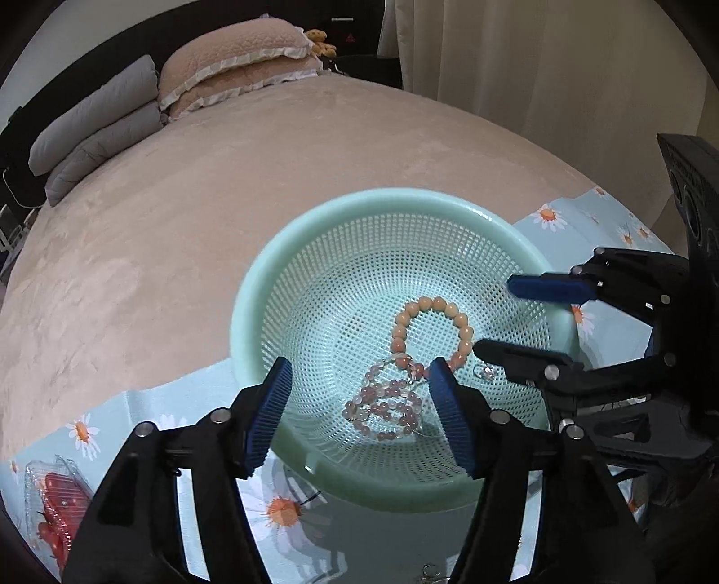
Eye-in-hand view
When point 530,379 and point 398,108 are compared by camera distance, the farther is point 398,108.
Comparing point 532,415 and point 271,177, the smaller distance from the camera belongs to point 532,415.
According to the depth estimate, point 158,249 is 0.281 m from the camera.
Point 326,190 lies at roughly 0.332 m from the camera.
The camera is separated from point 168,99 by 0.671 m.
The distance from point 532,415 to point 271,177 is 0.399 m.
